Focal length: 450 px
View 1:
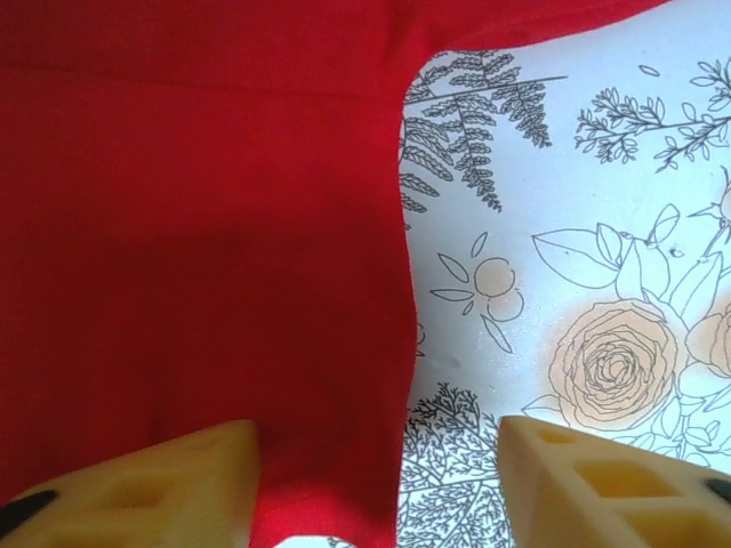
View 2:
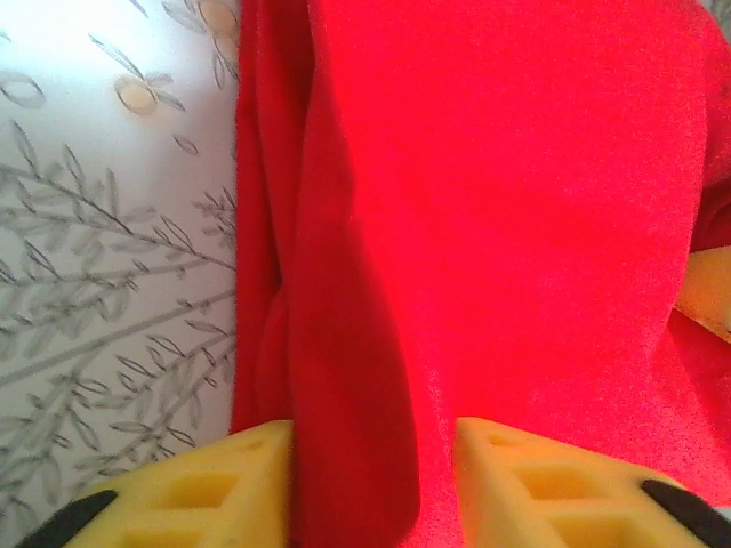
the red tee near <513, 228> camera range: 149 millimeters
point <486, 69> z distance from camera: 138 millimeters
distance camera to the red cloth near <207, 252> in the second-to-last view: 101 millimeters
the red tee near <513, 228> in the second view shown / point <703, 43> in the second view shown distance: 107 millimeters
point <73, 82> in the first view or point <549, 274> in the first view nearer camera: point <73, 82> in the first view
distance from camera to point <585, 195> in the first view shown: 111 millimeters
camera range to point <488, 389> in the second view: 145 millimeters
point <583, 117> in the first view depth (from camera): 107 millimeters
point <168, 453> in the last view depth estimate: 88 millimeters
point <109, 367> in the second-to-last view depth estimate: 102 millimeters
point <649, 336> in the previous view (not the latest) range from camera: 119 millimeters
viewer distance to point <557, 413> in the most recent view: 153 millimeters
